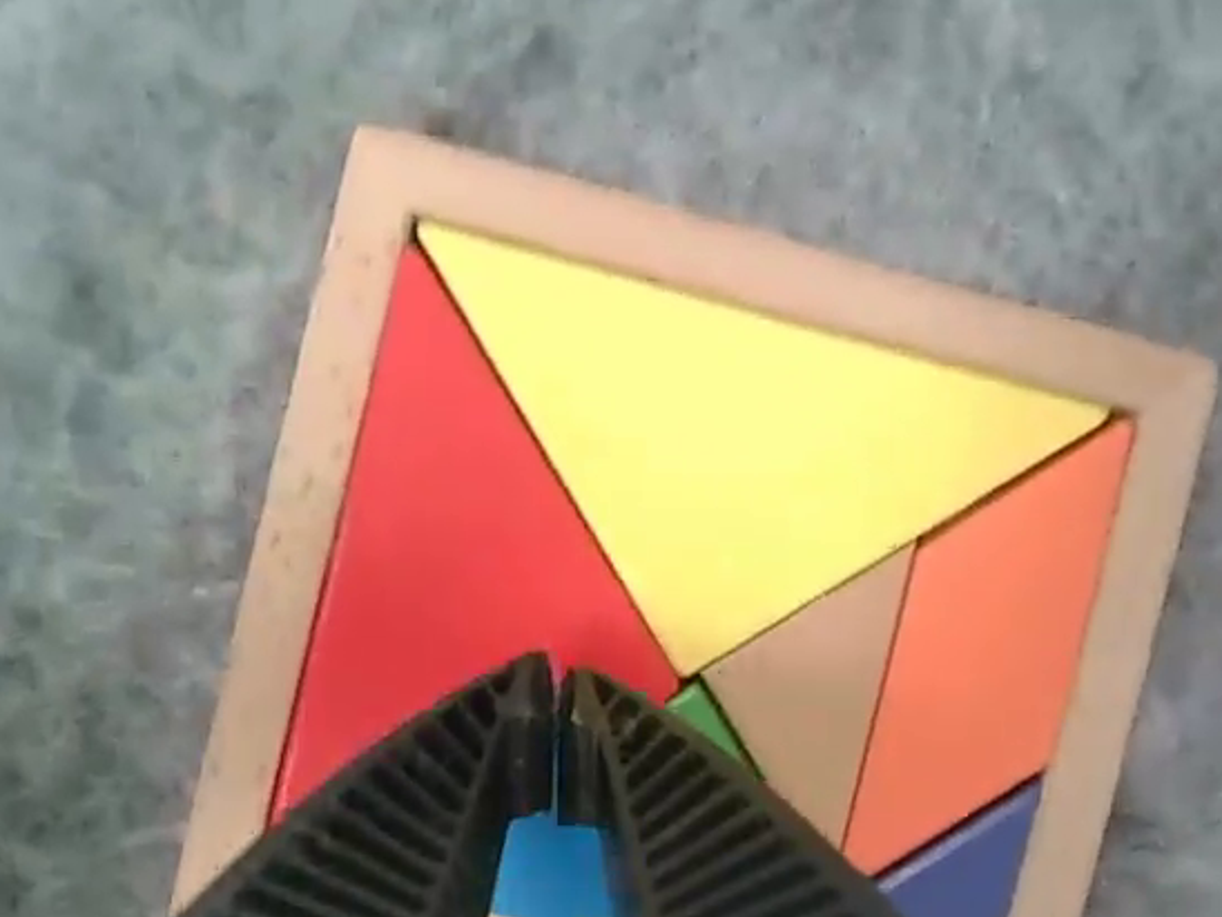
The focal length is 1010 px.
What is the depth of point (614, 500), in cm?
13.8
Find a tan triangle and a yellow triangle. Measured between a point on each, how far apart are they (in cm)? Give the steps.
Tan triangle: at (797, 692), depth ≈ 14.0 cm
Yellow triangle: at (748, 458), depth ≈ 13.9 cm
Difference across the image ≈ 3.3 cm
Depth difference = 14.0 - 13.9 = 0.1 cm
Straight-line distance = √(difference across the image² + depth difference²) = √(3.3² + 0.1²) = 3.3 cm
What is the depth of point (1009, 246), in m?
0.149
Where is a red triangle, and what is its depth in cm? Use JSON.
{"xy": [469, 565], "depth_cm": 13.8}
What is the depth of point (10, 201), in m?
0.144
